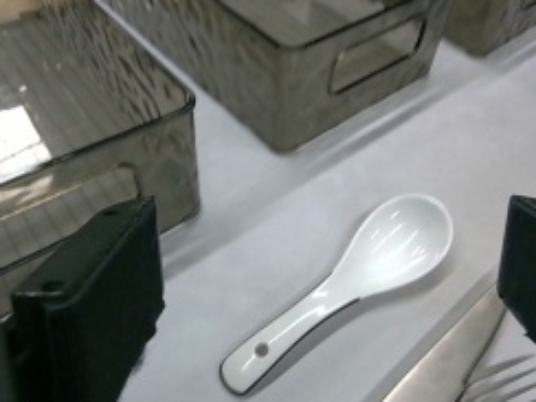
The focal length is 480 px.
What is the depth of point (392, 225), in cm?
25.8
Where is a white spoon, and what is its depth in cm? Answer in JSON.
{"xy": [354, 282], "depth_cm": 23.5}
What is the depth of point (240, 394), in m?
0.199
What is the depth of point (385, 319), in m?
0.227
